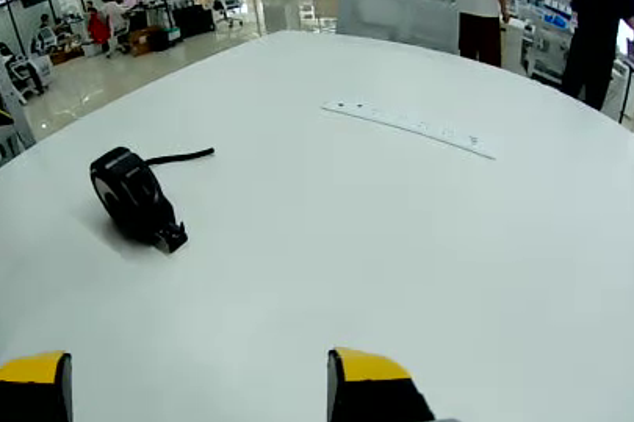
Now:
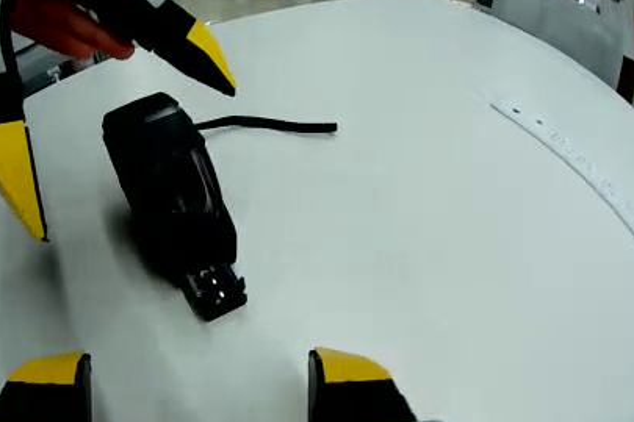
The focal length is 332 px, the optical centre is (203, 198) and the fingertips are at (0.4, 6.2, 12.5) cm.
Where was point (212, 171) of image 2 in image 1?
[155, 177]
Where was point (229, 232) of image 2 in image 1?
[170, 210]
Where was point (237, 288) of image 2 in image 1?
[181, 232]
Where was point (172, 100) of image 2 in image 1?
[126, 149]
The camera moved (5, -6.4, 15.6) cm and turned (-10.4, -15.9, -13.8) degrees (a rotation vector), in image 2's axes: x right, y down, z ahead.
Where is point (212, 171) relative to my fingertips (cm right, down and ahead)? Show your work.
Same point in image 1: (155, 177)
Lens distortion: small
With the camera's turn undone = (155, 177) rotated by (10.4, 15.9, 13.8) degrees = (261, 115)
Disparity in y = 115 - 171 = -56 px
Pixels from centre = 115 - 198 = -83 px
Depth = (focal length * move down - pixels from centre * move ahead) / disparity = (332 * (-6.4) - (-83) * 15.6) / (-56) = (-2124.8 - (-1294.8)) / (-56) = -830 / (-56) = 14.8 cm
Right of the camera = (x - centre x) * depth / focal length = (212 - 203) * 14.8 / 332 = 0.4 cm
Down from the camera = (y - centre y) * depth / focal length = (171 - 198) * 14.8 / 332 = -1.2 cm
From the fingertips = (right, down, depth) - fingertips = (0.4, -1.2, 14.8) - (0.4, 6.2, 12.5) = (0.0, -7.4, 2.3) cm
Would closing now pinch that exact spot? no
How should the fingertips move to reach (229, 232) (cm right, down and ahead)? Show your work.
Same point in image 1: (170, 210)
Lens distortion: small
With the camera's turn undone = (170, 210) rotated by (10.4, 15.9, 13.8) degrees = (268, 152)
Disparity in y = 152 - 232 = -80 px
Pixels from centre = 152 - 198 = -46 px
Depth = (focal length * move down - pixels from centre * move ahead) / disparity = (332 * (-6.4) - (-46) * 15.6) / (-80) = (-2124.8 - (-717.6)) / (-80) = -1407.2 / (-80) = 17.6 cm
Right of the camera = (x - centre x) * depth / focal length = (229 - 203) * 17.6 / 332 = 1.4 cm
Down from the camera = (y - centre y) * depth / focal length = (232 - 198) * 17.6 / 332 = 1.8 cm
From the fingertips = (right, down, depth) - fingertips = (1.4, 1.8, 17.6) - (0.4, 6.2, 12.5) = (1.0, -4.4, 5.1) cm
Would closing now pinch that exact spot? no
